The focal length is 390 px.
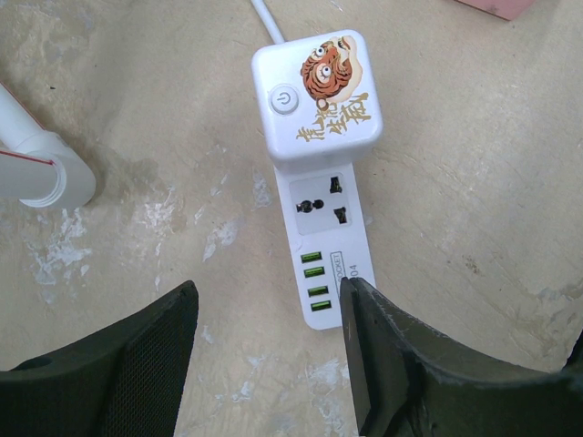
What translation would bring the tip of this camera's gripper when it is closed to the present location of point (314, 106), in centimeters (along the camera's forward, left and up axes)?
(3.5, -1.7, 7.7)

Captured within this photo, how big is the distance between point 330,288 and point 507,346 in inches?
5.60

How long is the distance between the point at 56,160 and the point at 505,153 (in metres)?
0.29

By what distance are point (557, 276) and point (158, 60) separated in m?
0.32

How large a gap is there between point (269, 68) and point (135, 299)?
188mm

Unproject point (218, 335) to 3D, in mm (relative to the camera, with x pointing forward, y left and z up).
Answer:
(277, 52, -83)

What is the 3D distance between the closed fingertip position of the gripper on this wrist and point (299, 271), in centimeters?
9.8

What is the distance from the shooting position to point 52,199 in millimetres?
228

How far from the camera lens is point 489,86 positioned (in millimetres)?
272

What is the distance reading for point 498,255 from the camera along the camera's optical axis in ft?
0.90

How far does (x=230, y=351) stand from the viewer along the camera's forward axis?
10.91 inches

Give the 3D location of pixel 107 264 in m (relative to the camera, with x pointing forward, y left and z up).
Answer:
(0.277, 0.130, -0.033)

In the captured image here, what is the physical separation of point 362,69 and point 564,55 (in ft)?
0.62

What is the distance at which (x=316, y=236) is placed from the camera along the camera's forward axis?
0.802ft

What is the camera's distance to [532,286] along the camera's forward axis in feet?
0.90

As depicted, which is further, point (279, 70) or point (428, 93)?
point (428, 93)

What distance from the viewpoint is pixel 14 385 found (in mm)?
54

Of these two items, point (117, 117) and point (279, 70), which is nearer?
point (279, 70)

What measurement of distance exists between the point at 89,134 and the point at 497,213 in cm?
29.4

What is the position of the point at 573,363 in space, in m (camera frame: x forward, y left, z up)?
(0.272, -0.201, -0.103)

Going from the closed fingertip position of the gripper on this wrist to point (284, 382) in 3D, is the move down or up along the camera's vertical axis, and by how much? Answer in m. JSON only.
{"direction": "down", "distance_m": 0.092}

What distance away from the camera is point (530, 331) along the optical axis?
27.5cm

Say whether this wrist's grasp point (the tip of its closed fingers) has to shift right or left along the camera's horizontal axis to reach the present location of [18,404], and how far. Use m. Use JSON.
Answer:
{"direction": "left", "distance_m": 0.028}

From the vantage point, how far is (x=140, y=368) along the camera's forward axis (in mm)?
86

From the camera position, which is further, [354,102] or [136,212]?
[136,212]
